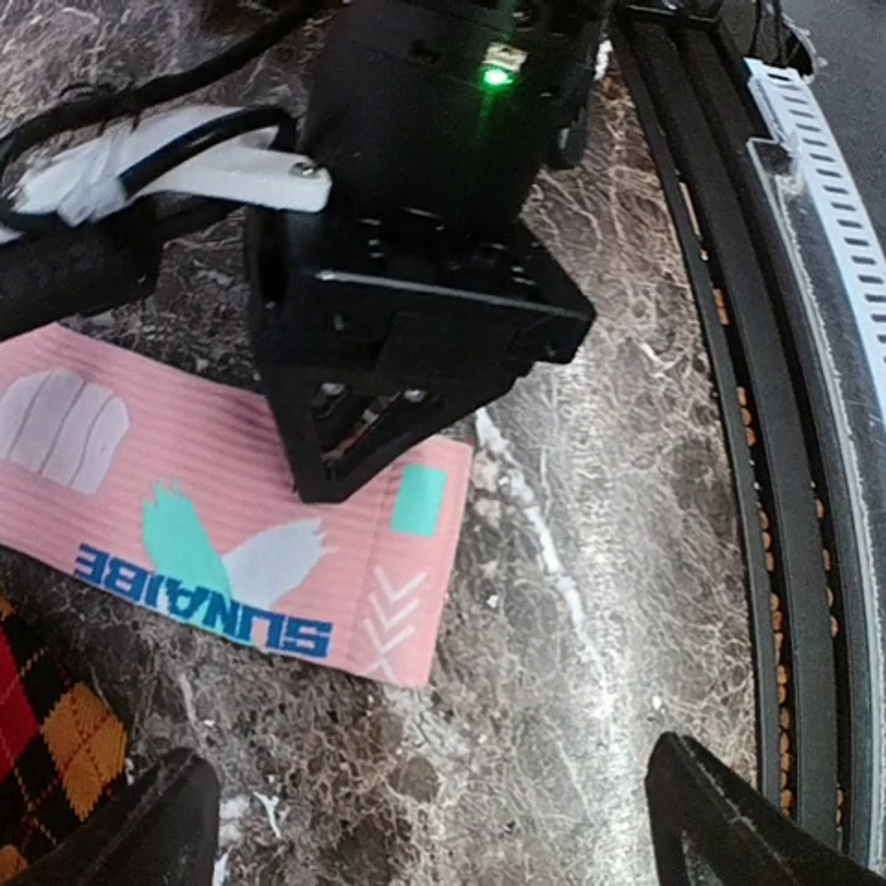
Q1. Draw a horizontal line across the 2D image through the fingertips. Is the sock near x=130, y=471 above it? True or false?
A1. True.

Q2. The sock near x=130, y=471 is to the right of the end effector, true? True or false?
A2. False.

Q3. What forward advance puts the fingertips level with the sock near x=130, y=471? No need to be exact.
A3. 5 in.

